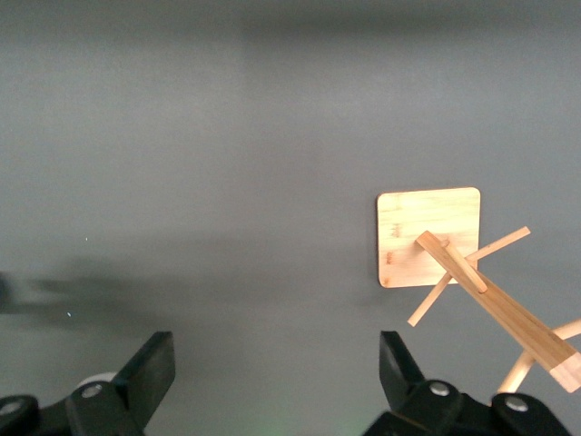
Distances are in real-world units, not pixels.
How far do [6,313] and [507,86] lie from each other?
0.926 m

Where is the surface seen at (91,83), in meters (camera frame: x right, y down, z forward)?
(-0.313, -0.211, 0.539)

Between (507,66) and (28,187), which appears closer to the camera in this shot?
(507,66)

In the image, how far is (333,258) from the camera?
0.590 meters

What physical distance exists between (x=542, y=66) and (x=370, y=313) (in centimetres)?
46.4

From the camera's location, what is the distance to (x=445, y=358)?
2.057ft

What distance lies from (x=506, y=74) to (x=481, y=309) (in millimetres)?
382

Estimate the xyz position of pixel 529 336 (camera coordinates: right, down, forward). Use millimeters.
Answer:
(192, 95, 282)

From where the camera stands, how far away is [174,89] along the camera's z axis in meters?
0.538

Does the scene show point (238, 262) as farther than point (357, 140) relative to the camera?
Yes

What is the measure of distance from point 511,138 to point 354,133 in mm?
243

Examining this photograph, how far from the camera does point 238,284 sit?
606mm

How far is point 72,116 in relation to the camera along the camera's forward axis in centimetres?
55.2

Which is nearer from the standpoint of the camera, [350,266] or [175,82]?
[175,82]

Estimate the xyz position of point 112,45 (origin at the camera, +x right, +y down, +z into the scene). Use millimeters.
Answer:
(-274, -263, 526)

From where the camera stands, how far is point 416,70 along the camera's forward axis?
0.520 metres

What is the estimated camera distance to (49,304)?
2.057ft

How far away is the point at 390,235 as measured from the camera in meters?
0.567

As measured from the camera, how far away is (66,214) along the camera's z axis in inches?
23.16

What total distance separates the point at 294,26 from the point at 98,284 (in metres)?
0.537

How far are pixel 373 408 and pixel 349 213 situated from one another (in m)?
0.379
